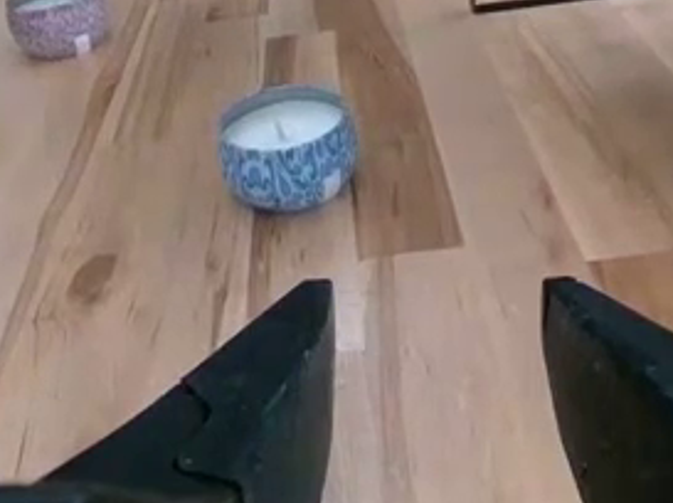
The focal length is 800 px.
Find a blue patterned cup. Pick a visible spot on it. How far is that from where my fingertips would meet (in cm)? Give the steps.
Where the fingertips would meet: at (454, 308), depth ≈ 10.9 cm
Blue patterned cup: at (287, 131), depth ≈ 35.8 cm
Forward = object depth - fingertip depth = 35.8 - 10.9 = 24.9 cm
Right of the fingertips ≈ -5.0 cm
Down from the fingertips ≈ -3.6 cm
Straight-line distance = √(forward² + right² + down²) = √(24.9² + (-5.0)² + (-3.6)²) = 25.7 cm
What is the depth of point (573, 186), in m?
0.36
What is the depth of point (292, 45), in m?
0.51
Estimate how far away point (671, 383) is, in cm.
7.4
